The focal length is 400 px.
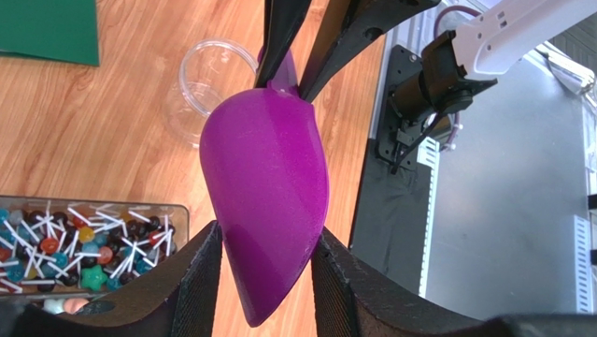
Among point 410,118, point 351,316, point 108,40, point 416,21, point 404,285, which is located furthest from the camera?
point 416,21

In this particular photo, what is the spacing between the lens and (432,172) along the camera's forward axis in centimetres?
62.5

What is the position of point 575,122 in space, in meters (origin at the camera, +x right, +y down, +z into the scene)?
(0.566, -0.094, 0.868)

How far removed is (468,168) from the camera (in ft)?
2.197

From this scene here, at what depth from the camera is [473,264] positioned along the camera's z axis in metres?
0.616

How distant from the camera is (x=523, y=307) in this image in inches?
25.37

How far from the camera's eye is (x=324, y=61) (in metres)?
0.221

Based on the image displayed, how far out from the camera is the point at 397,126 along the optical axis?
0.603 meters

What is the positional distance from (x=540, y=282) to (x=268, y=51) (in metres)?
0.667

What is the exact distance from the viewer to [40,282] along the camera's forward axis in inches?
12.87

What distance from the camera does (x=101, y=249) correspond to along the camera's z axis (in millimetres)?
360

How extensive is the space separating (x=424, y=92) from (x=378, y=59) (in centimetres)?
11.3

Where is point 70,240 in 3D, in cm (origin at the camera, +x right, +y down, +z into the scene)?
(-20.9, 6.5, 35.1)

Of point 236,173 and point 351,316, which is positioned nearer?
point 351,316

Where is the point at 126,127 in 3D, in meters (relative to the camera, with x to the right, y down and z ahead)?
(-0.186, -0.044, 0.423)

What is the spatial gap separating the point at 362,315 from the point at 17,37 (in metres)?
0.442

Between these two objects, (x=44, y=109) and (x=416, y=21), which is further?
(x=416, y=21)

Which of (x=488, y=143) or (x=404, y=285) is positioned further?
(x=488, y=143)

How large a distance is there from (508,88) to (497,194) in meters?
0.224

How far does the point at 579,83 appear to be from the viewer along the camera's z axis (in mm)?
890

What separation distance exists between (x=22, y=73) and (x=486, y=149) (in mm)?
675

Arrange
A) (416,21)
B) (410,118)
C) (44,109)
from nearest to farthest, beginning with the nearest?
1. (44,109)
2. (410,118)
3. (416,21)

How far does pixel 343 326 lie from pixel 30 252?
351mm
